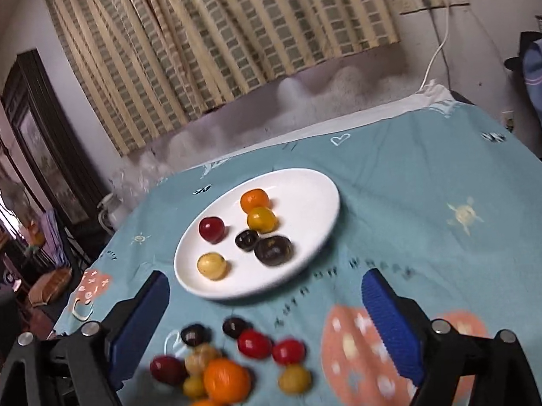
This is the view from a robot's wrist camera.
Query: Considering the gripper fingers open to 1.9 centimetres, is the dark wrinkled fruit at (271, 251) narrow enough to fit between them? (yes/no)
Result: No.
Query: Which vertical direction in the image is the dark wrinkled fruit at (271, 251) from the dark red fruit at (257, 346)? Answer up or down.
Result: Up.
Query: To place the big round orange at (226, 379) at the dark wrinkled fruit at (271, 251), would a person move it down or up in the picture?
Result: Up.
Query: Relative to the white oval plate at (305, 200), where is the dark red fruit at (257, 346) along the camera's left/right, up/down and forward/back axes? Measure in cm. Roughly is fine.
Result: Left: 7 centimetres, then down: 14 centimetres, then back: 18 centimetres.
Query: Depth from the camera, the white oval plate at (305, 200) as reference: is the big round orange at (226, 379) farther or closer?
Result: Closer.
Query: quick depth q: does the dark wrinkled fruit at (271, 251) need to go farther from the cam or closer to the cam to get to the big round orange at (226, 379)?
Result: Closer.
